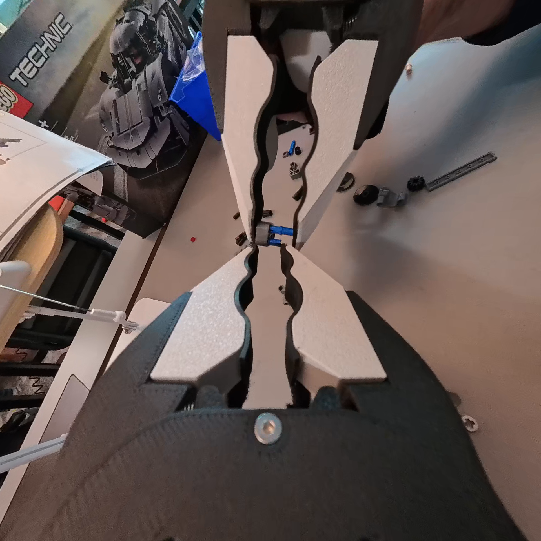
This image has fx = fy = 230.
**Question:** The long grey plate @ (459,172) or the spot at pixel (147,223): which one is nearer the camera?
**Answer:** long grey plate @ (459,172)

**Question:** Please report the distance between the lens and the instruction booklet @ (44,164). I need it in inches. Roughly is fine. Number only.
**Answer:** 9

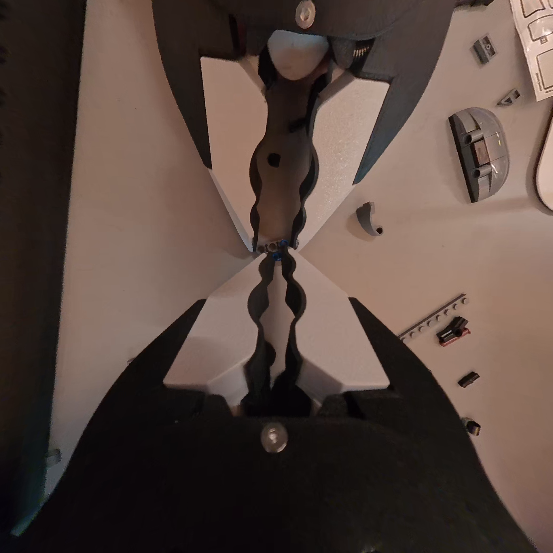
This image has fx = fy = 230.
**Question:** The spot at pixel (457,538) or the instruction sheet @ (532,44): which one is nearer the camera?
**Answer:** spot at pixel (457,538)

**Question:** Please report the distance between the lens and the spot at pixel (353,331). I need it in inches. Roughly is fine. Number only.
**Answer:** 3

